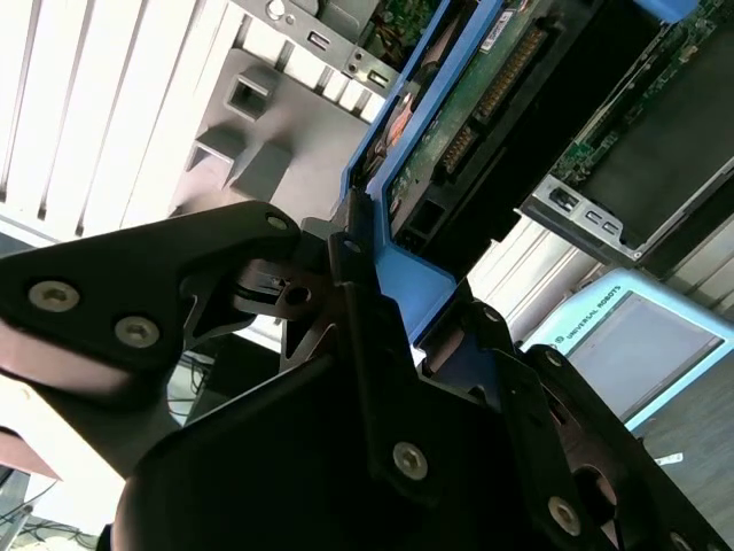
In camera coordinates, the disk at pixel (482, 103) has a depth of 119 millimeters.
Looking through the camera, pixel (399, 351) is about 85 millimeters away.
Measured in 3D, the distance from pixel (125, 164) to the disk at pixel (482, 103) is 436 millimeters.
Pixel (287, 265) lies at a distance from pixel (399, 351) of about 36 millimeters.
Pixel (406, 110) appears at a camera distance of 194 millimeters.
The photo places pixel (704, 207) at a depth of 291 millimeters.
